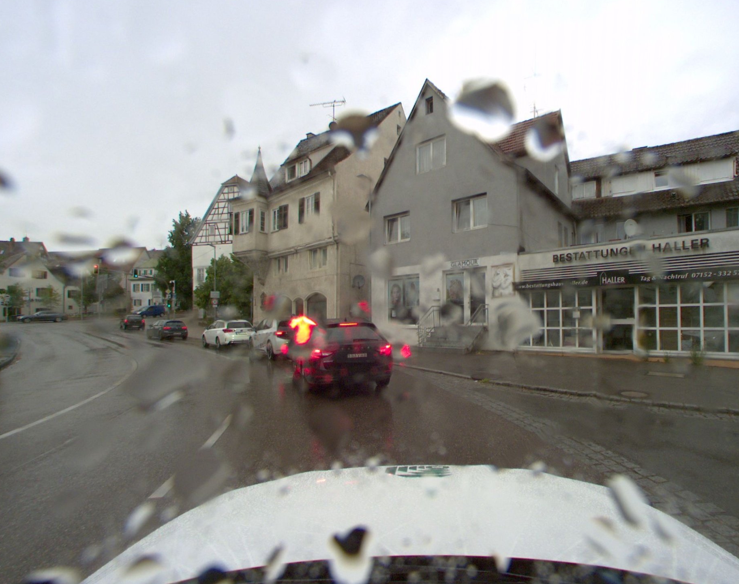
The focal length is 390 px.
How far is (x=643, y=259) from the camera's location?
1140 cm

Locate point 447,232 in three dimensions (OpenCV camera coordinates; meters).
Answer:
(3.38, -2.49, 16.57)

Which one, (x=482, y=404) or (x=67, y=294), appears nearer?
(x=482, y=404)

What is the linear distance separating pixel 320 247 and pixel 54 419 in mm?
16839

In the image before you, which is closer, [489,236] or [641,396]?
[641,396]

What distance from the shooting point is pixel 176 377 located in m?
10.9

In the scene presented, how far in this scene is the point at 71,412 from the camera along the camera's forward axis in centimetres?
734

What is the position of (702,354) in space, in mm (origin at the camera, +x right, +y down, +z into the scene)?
(9219, 1677, 9826)

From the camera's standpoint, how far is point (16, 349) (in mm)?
22093

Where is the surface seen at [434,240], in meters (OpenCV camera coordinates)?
(2.91, -2.20, 17.02)

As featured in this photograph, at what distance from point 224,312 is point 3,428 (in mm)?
41735

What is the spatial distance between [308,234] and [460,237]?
1033 cm

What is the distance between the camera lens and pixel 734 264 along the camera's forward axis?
9.91 meters

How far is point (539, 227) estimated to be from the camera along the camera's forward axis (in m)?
16.5

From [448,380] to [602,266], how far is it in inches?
311

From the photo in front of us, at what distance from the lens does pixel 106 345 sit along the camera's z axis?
2503 centimetres

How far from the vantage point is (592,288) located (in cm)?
1197

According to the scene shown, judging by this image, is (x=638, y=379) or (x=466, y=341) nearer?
(x=638, y=379)

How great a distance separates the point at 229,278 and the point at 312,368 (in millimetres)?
35427

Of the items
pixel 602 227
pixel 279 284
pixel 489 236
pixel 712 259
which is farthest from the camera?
pixel 279 284

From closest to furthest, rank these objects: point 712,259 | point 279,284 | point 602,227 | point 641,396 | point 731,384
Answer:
point 641,396, point 731,384, point 712,259, point 602,227, point 279,284

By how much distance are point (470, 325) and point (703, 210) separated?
1406 centimetres

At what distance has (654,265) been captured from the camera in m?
11.2
